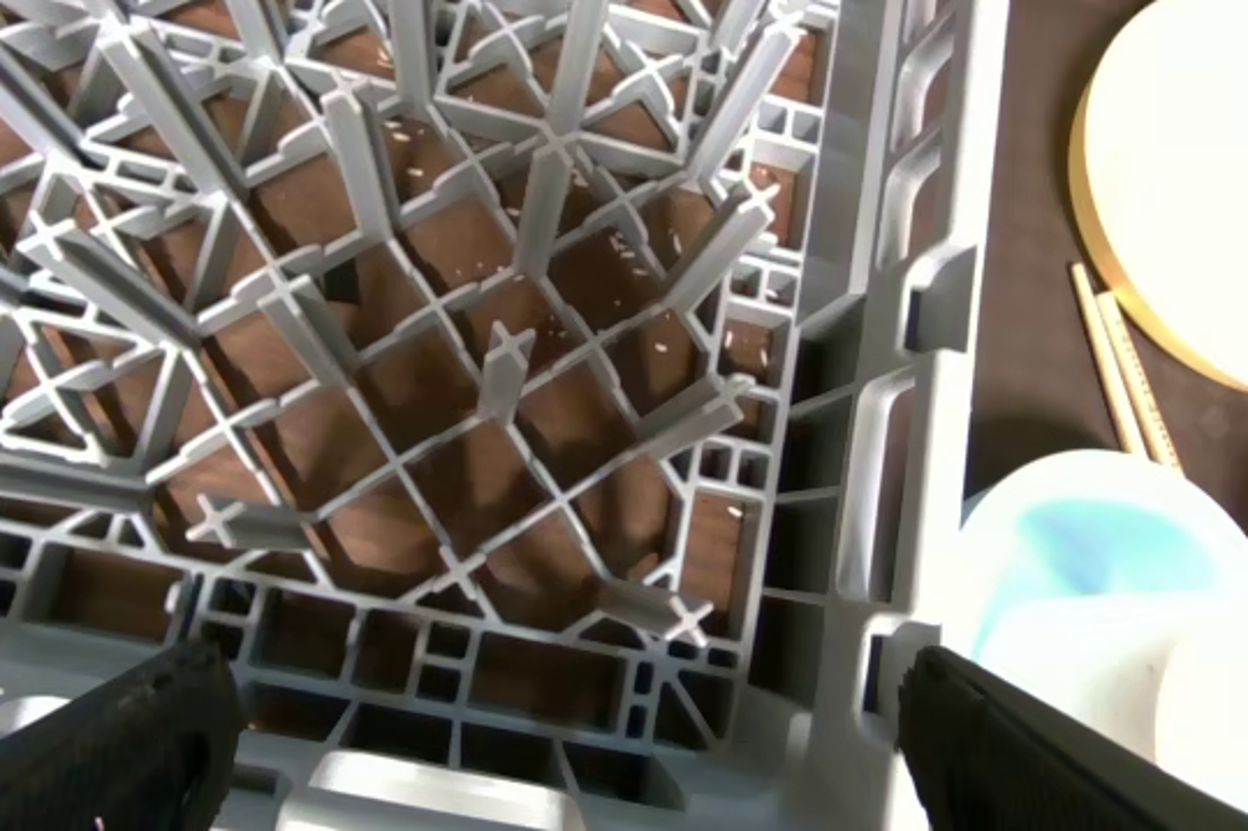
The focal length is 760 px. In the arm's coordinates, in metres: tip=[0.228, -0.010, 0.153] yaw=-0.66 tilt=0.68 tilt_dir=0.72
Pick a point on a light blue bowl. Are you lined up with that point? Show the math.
Light blue bowl: pixel (1096, 526)
Where the gripper would land if it went straight down: (495, 615)
Gap right in the picture ≈ 0.191 m
Gap up in the picture ≈ 0.029 m
Picture right, in the arm's axes = (cos(yaw), sin(yaw)) = (cos(-0.66), sin(-0.66)) = (0.790, -0.613)
Picture up, in the arm's axes = (-sin(yaw), cos(yaw)) = (0.613, 0.790)
Move = gap right × picture right + gap up × picture up = 0.191 × (0.790, -0.613) + 0.029 × (0.613, 0.790) = (0.169, -0.094) m
Goal = tip + move = (0.228, -0.010) + (0.169, -0.094) = (0.397, -0.104) m
Distance to move = √(0.169² + (-0.094)²) = 0.193 m
Lined up (within 0.02 m)? 0.193 ≥ 0.02, so no
